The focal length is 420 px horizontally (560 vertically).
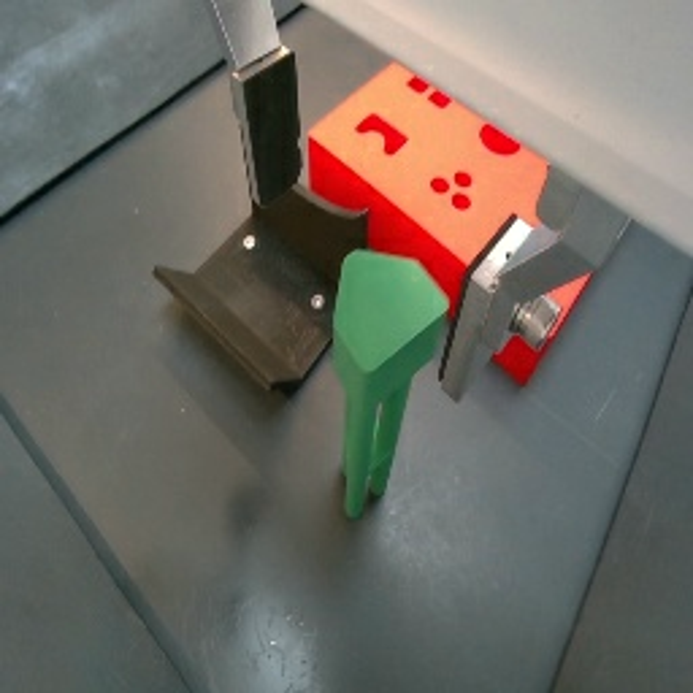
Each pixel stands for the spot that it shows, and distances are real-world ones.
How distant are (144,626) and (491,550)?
208 mm

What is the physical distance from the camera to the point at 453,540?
26.6 cm

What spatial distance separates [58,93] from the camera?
15.63 inches

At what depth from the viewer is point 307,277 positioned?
1.132 feet

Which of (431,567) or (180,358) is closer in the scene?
(431,567)

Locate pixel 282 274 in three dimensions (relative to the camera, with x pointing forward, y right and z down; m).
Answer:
(0.346, -0.046, -0.044)

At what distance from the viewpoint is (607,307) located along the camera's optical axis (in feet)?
1.133

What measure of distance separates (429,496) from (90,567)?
20.7cm

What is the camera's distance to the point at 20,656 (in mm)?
196

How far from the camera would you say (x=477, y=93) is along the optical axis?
3.07 inches

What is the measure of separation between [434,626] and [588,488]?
0.128m

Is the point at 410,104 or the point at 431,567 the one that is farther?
the point at 410,104

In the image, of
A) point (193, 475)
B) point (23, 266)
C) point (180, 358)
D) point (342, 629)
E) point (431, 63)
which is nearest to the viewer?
point (431, 63)

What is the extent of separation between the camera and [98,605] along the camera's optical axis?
230 mm

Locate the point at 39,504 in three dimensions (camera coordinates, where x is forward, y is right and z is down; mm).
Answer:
(254, -182, 72)

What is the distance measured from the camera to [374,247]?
1.195ft

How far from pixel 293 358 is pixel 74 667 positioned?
0.182 metres

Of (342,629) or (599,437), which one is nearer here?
(342,629)

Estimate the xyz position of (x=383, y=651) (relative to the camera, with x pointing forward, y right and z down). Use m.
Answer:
(0.240, 0.025, 0.131)

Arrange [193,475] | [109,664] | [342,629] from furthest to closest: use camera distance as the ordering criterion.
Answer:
[193,475] → [342,629] → [109,664]

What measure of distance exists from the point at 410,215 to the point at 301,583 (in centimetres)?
20.6

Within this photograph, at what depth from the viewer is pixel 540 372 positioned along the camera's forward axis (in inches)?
12.53

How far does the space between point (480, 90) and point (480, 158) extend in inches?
11.58
